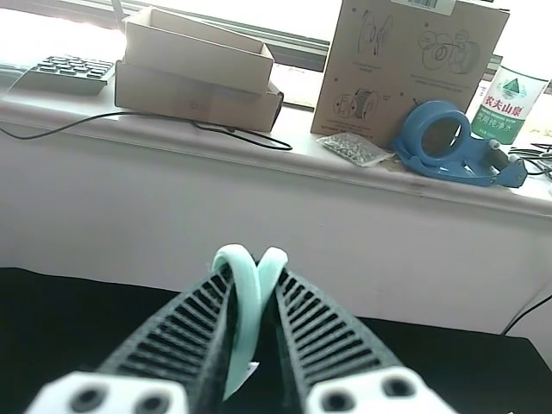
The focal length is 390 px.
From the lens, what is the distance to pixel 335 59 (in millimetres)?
479

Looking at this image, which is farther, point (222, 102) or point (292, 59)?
point (292, 59)

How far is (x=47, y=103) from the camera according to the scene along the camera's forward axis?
1.432ft

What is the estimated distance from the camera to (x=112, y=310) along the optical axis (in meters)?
0.557

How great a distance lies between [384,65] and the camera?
483 millimetres

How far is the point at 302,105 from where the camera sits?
0.631m

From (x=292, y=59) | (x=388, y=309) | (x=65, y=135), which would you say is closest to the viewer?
(x=65, y=135)

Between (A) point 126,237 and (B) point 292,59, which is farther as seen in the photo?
(B) point 292,59

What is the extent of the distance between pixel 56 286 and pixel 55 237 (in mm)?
90

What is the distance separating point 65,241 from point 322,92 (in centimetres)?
40.2

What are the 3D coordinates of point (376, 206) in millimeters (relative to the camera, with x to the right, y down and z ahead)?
(118, -1, 509)

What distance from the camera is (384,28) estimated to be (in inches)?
18.07

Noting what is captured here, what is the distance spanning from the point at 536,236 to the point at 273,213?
0.368 metres

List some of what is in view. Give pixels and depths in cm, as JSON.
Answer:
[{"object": "taller box", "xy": [405, 65], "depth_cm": 48.2}, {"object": "white ledge", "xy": [259, 154], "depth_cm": 46.0}, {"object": "keyboard", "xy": [65, 68], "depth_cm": 47.9}, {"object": "green-labelled bottle", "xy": [509, 99], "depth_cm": 54.0}, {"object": "blue tape dispenser", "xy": [448, 141], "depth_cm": 52.6}]

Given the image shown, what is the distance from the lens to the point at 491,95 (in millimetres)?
548

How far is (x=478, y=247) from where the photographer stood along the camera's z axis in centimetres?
55.1

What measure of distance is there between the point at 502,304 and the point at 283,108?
1.511 ft

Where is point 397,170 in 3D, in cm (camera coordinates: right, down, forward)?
(13.8, -4.6, 48.5)
